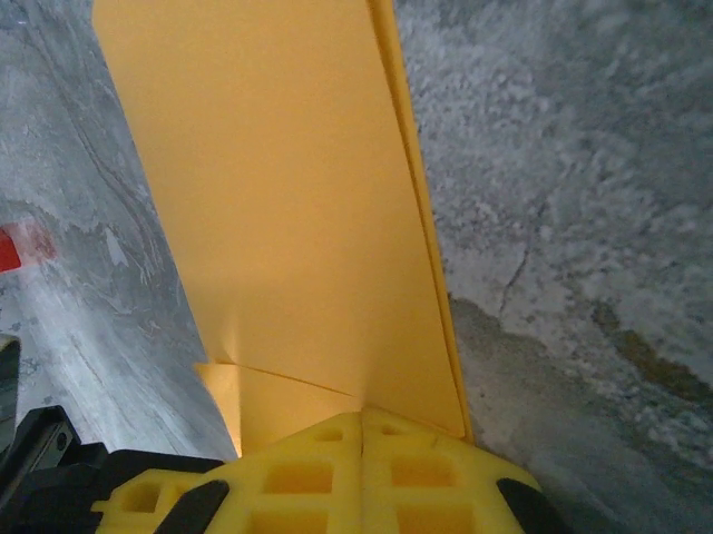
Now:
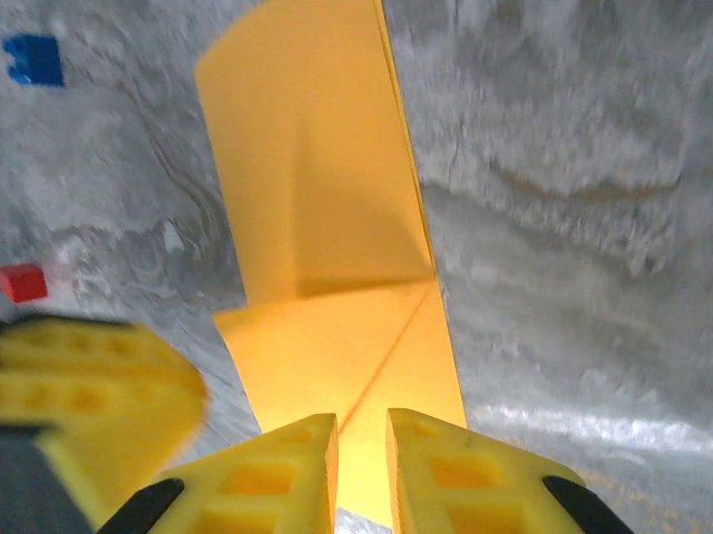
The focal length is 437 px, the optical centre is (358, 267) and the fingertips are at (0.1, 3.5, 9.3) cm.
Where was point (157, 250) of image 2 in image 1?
[104, 257]
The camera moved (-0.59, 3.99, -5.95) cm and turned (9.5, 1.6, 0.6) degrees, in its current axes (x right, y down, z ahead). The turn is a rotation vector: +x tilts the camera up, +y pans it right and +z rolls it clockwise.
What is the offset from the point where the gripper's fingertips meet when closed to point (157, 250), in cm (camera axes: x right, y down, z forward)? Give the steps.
In image 1: (104, 257)
Lens distortion: small
Corrected for the turn = (104, 257) rotated by (-9.5, -1.6, -0.6) degrees = (85, 333)
Shift in y = 333 - 250 = 83 px
Pixels from centre = 333 - 267 = 66 px
Depth = (focal length × move down - pixels from centre × move ahead) / shift = (437 × 3.99 - 66 × (-5.95)) / 83 = (1743.63 - (-392.7)) / 83 = 2136.33 / 83 = 25.7 cm
Right of the camera = (x - centre x) × depth / focal length = (157 - 358) × 25.7 / 437 = -11.8 cm
Down from the camera = (y - centre y) × depth / focal length = (250 - 267) × 25.7 / 437 = -1.0 cm
From the fingertips = (right, down, depth) - fingertips = (-11.8, -1.0, 25.7) - (0.1, 3.5, 9.3) = (-11.9, -4.5, 16.4) cm
Would the fingertips close on that exact spot? no
